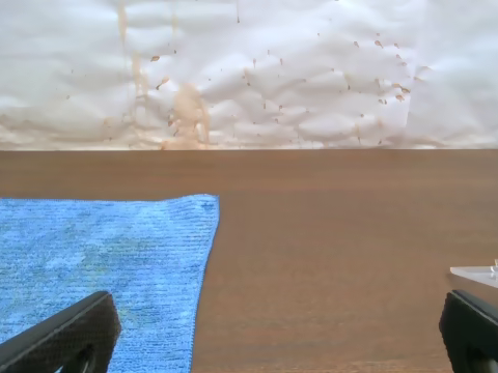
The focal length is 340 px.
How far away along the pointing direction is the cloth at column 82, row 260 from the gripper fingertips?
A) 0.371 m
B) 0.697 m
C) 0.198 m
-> C)
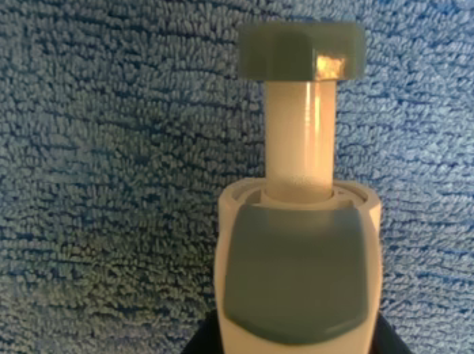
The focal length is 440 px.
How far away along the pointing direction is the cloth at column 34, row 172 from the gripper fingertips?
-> 0.017 m
